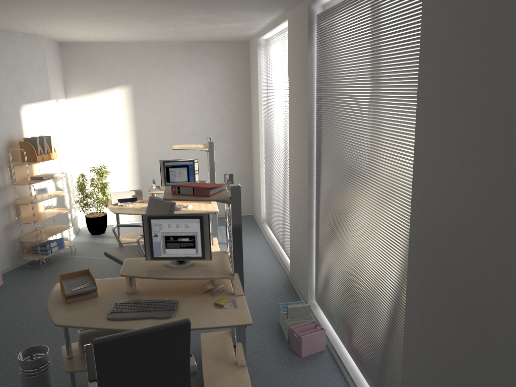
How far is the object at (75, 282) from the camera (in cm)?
341.3
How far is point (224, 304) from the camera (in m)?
3.17
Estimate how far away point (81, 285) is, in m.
3.41
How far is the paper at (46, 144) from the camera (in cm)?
600.2
